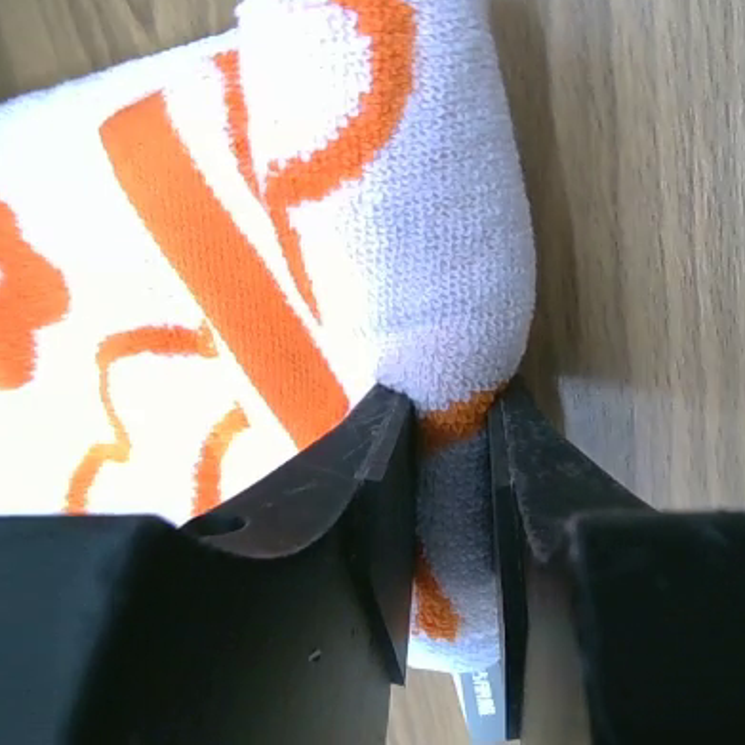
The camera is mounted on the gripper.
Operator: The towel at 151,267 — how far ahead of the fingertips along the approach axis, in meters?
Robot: Around 0.024 m.
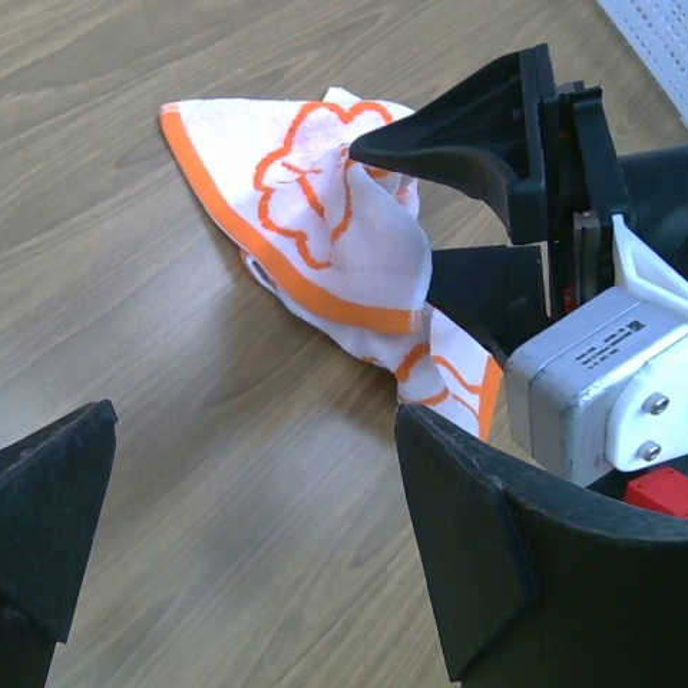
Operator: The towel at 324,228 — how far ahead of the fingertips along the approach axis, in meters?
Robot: Around 0.191 m.
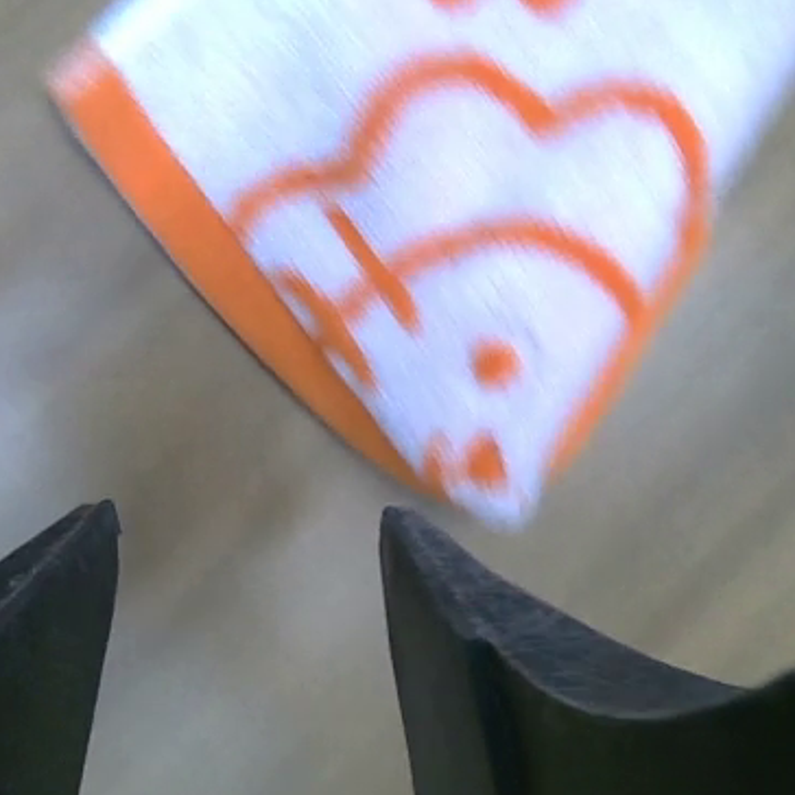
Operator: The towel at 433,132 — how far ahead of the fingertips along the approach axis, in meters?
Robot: Around 0.087 m.
